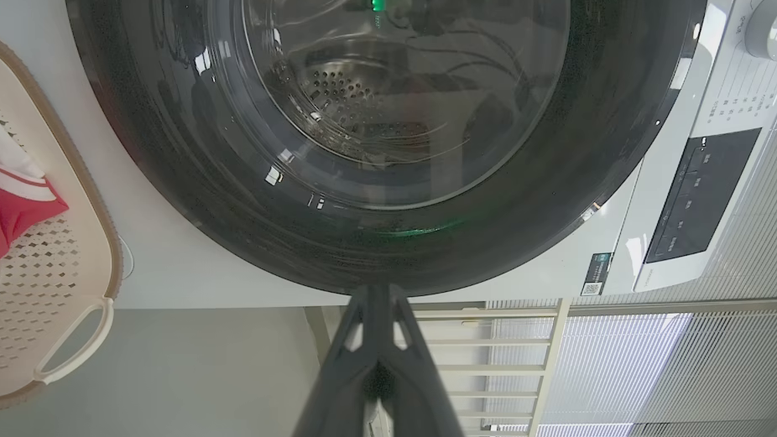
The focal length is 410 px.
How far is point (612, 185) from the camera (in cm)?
36.0
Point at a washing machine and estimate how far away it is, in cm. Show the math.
Position in the image: (445, 115)
Opposite edges: (109, 121), (774, 121)
Size in pixels = 774 - 109 = 665 px
True size ≈ 60.1 cm
Distance = focal length · true size / size in pixels = 410 · 60.1 / 665 = 37.1 cm
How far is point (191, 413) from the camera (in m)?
0.847
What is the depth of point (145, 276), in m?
0.517
